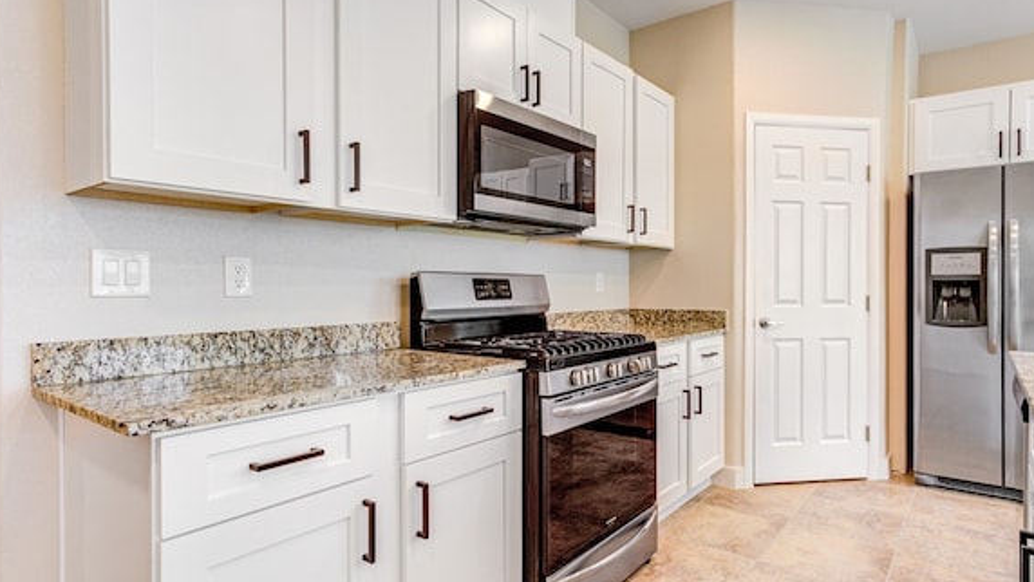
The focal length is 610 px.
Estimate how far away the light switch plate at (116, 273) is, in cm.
143.5
